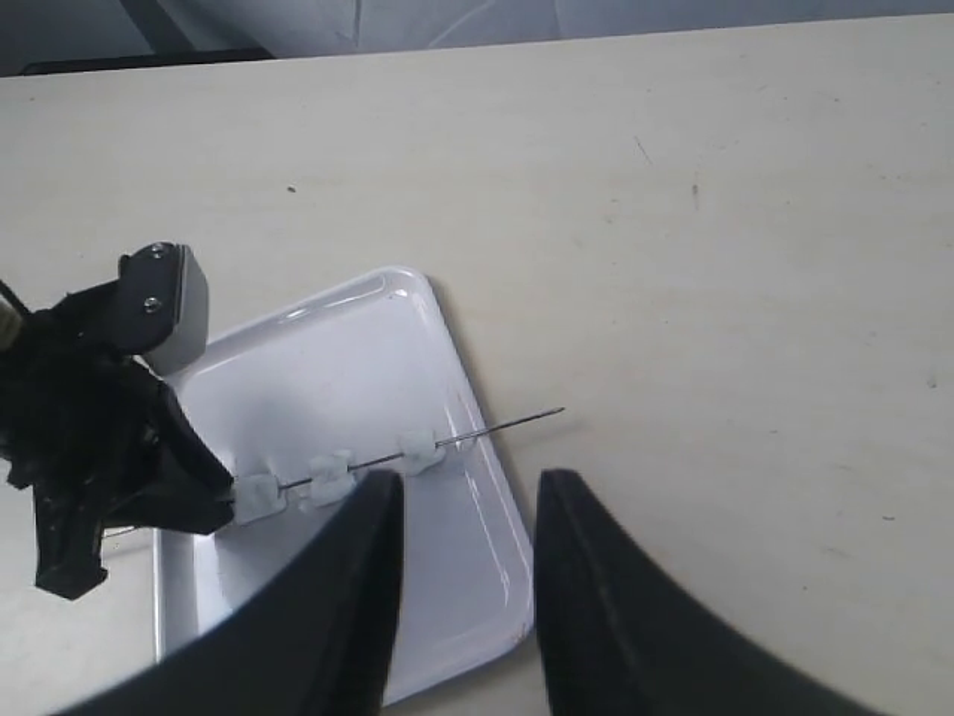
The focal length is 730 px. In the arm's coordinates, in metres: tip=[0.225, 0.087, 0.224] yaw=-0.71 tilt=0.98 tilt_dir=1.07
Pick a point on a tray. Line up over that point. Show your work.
Tray: pixel (355, 366)
Where the gripper would land: (629, 713)
Gap right in the image ≈ -0.150 m
Gap up in the image ≈ 0.201 m
Image right, in the arm's axes = (cos(yaw), sin(yaw)) = (cos(-0.71), sin(-0.71)) = (0.758, -0.652)
Image up, in the arm's axes = (-sin(yaw), cos(yaw)) = (0.652, 0.758)
Move = gap right * image right + gap up * image up = -0.150 * (0.758, -0.652) + 0.201 * (0.652, 0.758) = (0.017, 0.250) m
Target = tip + move = (0.225, 0.087) + (0.017, 0.250) = (0.242, 0.337) m
Distance to move = sqrt(0.017^2 + 0.250^2) = 0.251 m
Lined up already (within 0.02 m)? 0.251 >= 0.02, so no
